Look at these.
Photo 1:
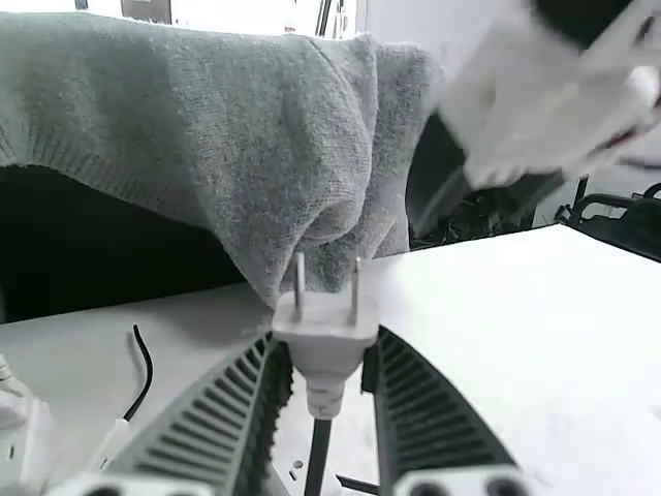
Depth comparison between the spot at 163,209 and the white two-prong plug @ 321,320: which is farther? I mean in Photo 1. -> spot at 163,209
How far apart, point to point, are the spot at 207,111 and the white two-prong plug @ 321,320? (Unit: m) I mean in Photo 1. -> 0.276
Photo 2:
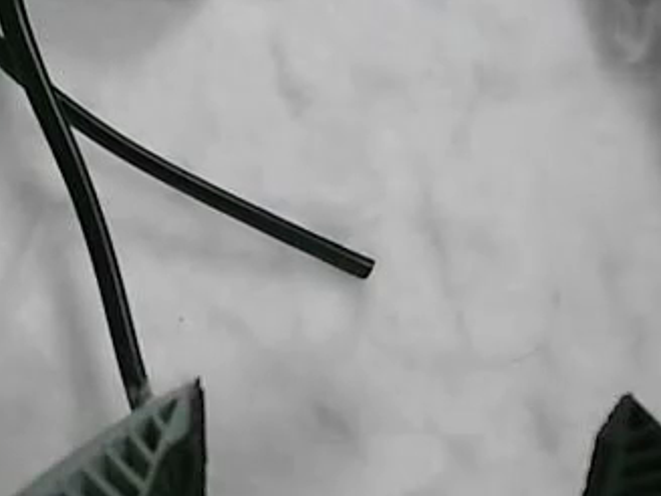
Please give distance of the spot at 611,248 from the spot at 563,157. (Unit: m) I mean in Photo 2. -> 0.019
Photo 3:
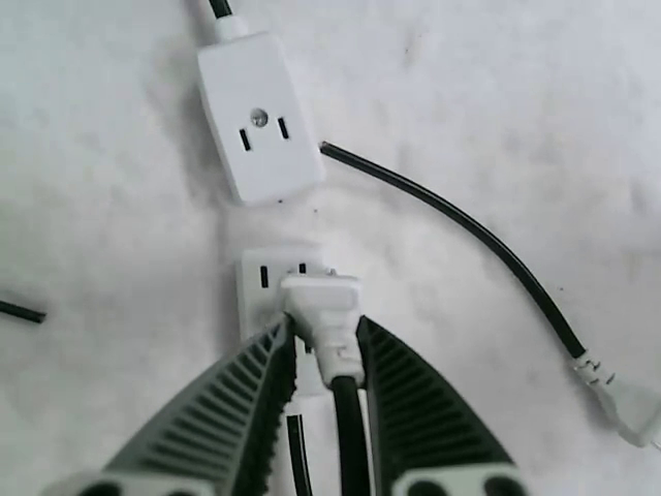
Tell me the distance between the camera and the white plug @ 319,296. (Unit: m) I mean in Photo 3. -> 0.128
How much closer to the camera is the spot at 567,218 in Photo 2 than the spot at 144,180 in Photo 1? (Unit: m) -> 0.226
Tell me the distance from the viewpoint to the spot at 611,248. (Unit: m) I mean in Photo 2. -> 0.173
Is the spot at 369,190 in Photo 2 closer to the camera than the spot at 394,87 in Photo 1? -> yes
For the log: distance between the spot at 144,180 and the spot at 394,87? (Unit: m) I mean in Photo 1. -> 0.235
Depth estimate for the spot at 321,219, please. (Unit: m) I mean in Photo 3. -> 0.167
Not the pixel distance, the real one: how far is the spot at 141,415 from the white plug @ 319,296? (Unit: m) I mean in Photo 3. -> 0.084
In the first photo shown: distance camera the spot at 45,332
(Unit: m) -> 0.370
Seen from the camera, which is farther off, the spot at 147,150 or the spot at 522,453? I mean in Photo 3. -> spot at 522,453
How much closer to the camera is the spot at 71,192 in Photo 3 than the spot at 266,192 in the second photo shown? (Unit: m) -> 0.023
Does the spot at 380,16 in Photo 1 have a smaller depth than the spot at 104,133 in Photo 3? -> no
